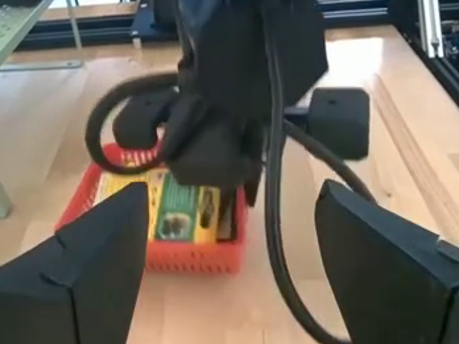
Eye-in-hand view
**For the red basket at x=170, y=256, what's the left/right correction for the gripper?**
left 2.7 centimetres

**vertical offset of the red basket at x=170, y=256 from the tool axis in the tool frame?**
down 15.6 centimetres

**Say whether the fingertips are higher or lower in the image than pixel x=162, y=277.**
higher

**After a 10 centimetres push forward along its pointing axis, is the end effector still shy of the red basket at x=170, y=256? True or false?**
true

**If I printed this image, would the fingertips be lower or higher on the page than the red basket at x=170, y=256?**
higher

